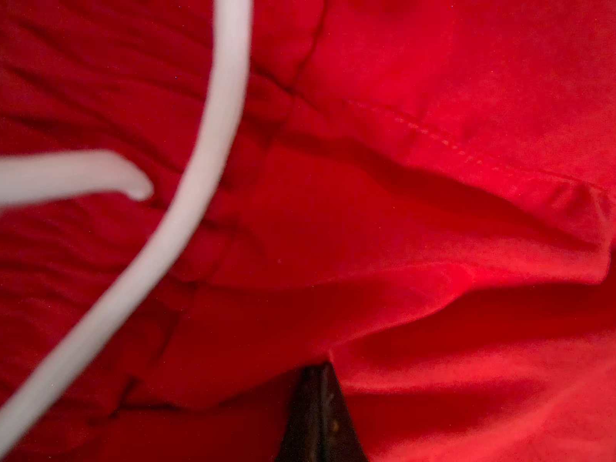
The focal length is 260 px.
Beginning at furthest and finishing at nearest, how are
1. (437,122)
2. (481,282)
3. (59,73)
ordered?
(481,282)
(437,122)
(59,73)

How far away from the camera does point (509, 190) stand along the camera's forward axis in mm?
86

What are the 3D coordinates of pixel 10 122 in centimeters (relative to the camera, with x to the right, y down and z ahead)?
(-5.5, -1.9, 5.0)

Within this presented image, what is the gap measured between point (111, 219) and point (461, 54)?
0.09m

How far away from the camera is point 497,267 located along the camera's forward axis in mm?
90

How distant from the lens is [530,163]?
0.274 ft

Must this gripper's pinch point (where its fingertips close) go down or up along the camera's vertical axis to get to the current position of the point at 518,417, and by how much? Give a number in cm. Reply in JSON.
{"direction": "down", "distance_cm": 2.3}

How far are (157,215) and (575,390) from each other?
175 mm

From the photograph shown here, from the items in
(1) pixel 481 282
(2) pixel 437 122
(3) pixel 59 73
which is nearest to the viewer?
(3) pixel 59 73

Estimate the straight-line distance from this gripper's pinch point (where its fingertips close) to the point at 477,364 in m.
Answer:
0.06

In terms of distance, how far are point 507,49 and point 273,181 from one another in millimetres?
72

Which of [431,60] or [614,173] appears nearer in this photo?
[431,60]

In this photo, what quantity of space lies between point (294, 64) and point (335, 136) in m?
0.02

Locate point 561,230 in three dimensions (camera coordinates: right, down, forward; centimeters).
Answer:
(9.4, 0.0, 9.3)

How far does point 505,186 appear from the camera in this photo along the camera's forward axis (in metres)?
0.09

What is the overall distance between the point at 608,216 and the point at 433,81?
0.291 feet

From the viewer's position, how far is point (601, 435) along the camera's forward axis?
0.416 ft

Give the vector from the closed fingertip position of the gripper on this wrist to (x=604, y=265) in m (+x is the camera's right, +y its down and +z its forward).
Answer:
(0.112, -0.036, 0.002)

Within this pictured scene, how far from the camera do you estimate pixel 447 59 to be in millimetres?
67

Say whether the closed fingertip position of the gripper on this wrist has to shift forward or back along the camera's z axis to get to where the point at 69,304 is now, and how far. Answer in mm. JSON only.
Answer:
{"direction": "back", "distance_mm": 33}

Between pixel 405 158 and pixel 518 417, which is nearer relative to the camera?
pixel 405 158

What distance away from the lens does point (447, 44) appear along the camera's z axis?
0.07 m

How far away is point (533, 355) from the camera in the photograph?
10.1 centimetres

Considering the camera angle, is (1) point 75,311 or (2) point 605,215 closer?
(1) point 75,311

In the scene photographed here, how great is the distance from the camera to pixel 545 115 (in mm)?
78

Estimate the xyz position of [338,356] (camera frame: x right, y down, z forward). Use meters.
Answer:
(0.010, 0.038, 0.086)
